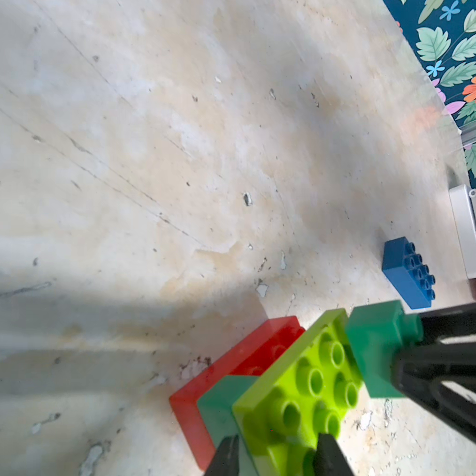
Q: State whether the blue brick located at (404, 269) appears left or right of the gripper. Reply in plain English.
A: The lateral correction needed for the blue brick located at (404, 269) is to the right.
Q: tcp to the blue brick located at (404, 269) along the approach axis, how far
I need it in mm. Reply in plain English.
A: The gripper's remaining advance to be level with the blue brick located at (404, 269) is 167 millimeters.
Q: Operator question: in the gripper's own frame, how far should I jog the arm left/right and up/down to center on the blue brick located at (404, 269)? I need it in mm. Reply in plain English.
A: The sideways and vertical offset from the gripper's axis to the blue brick located at (404, 269) is 102 millimeters to the right and 25 millimeters down.
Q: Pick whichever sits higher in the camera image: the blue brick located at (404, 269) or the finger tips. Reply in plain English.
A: The blue brick located at (404, 269) is higher in the camera image.
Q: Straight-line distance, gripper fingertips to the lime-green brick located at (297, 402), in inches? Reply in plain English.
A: From the end effector fingertips to the lime-green brick located at (297, 402) it is 0.7 inches.
